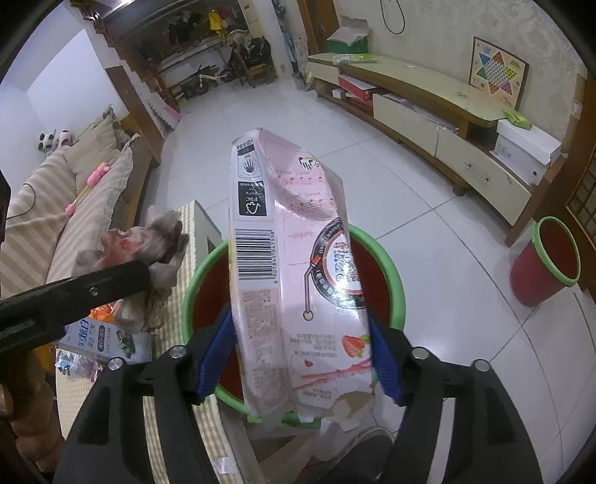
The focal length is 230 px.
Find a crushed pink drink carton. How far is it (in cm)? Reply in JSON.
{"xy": [291, 223], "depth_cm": 9.7}
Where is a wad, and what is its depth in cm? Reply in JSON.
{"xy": [148, 242], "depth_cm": 15.0}
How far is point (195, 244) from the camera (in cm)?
34.3
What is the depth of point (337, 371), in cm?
8.0
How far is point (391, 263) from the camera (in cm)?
21.4
